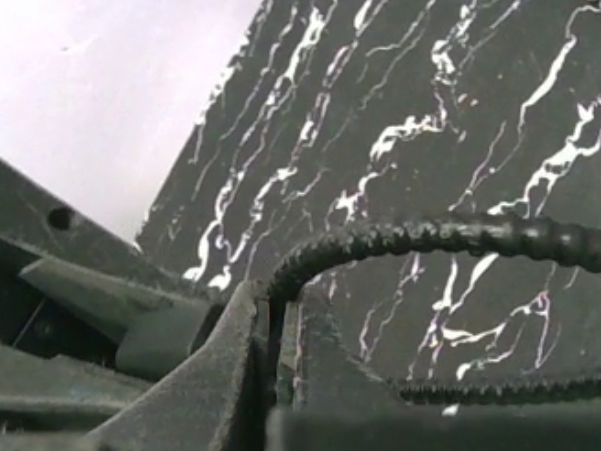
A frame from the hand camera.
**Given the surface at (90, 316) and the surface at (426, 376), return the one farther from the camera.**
Between the surface at (90, 316) and the surface at (426, 376), the object deeper in the scene is the surface at (426, 376).

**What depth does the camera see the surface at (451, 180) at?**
From the viewpoint of this photo, the surface at (451, 180) is 50.0 centimetres away.

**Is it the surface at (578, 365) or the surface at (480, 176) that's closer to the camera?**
Depth-wise, of the surface at (578, 365) and the surface at (480, 176), the nearer is the surface at (578, 365).

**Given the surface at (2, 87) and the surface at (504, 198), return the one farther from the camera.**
Comparing the surface at (2, 87) with the surface at (504, 198), the object at greater depth is the surface at (2, 87).

